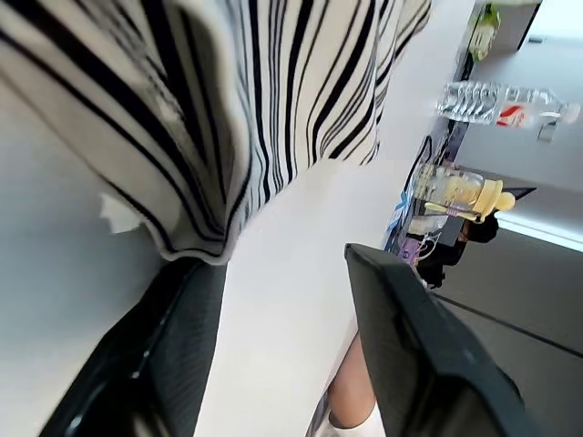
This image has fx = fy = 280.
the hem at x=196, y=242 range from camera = 7.5 centimeters
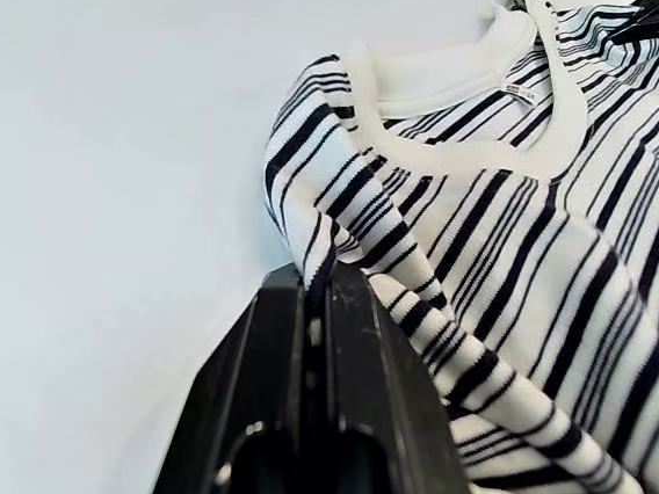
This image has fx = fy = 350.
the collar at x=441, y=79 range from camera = 16.0 centimeters
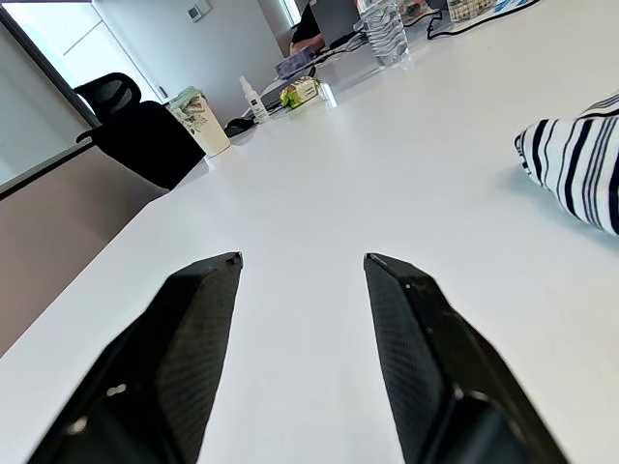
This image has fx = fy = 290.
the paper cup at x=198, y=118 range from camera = 72.5 centimeters
